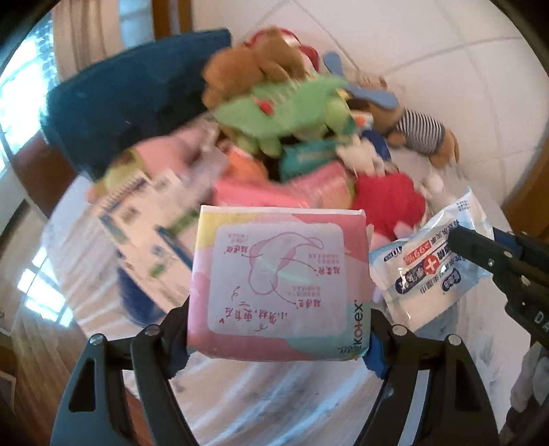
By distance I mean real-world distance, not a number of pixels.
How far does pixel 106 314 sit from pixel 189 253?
0.193 m

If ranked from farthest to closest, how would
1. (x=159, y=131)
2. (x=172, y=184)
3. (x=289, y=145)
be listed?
(x=159, y=131) → (x=289, y=145) → (x=172, y=184)

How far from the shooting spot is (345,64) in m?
0.506

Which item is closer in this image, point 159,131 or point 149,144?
point 149,144

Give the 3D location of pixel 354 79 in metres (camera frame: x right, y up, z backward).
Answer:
(0.269, 0.514, -0.533)

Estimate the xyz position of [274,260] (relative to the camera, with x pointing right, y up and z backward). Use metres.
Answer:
(0.000, -0.011, -0.083)

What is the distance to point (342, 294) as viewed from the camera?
3.07 inches

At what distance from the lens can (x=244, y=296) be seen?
0.078 metres

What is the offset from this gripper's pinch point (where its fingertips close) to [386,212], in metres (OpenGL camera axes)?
(0.145, 0.061, -0.114)

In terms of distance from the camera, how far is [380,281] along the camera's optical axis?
12.9cm

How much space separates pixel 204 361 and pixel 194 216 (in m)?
0.197

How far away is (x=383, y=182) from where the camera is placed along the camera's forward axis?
263mm

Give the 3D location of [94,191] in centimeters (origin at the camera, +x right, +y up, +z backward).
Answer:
(-32.7, 7.4, -27.5)

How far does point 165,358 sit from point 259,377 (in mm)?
203

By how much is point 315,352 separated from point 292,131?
10.23 inches

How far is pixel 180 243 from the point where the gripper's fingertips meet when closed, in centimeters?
18.4

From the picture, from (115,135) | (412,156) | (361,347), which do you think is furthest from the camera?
(412,156)

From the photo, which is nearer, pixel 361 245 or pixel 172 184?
pixel 361 245

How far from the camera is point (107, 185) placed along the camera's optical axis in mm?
268

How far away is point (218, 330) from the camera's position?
73mm

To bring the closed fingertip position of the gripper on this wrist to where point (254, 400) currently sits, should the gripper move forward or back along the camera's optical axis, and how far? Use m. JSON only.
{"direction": "forward", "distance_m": 0.066}

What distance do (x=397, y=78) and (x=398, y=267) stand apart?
27.16 inches

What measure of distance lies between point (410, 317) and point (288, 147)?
27.3 cm

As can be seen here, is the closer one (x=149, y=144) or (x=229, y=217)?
(x=229, y=217)

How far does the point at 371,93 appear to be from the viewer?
0.440 m

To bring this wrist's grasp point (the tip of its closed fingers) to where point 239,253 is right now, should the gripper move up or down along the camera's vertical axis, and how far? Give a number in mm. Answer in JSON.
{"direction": "up", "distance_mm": 26}

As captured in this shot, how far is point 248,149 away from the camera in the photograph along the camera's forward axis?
0.315 metres
